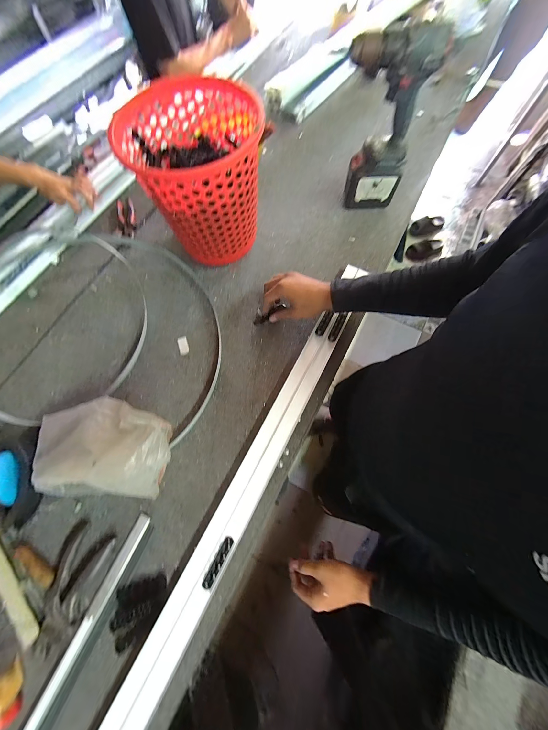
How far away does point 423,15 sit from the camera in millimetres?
1019

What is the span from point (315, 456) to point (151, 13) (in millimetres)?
1903

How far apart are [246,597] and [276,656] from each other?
0.328 m

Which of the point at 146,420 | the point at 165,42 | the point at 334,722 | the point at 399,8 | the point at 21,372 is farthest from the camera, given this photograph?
the point at 334,722

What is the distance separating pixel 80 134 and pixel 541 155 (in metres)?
2.837

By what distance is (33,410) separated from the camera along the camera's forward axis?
1.734 feet

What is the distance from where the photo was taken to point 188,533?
455 millimetres

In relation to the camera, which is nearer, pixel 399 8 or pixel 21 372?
pixel 21 372

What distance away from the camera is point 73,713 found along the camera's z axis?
40.8cm

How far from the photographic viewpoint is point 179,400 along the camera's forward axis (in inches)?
20.98

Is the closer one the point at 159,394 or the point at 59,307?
the point at 159,394

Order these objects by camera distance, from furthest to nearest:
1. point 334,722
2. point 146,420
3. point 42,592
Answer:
1. point 334,722
2. point 42,592
3. point 146,420

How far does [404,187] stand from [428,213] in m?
1.898

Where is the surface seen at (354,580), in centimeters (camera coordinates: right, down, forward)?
(14.1, 37.7, 44.1)

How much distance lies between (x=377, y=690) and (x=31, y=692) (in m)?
0.867

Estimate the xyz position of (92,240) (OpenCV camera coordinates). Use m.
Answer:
(-0.425, -0.293, 0.590)

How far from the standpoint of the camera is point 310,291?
1.566 feet

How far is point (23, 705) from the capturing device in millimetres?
390

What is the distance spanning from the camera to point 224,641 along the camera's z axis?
135.1 cm

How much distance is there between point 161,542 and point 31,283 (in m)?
0.706

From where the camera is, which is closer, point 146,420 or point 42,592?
point 146,420

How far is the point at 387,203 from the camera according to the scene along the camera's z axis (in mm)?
672

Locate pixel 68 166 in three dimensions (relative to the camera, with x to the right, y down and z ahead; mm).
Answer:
(-1119, -1081, 1371)
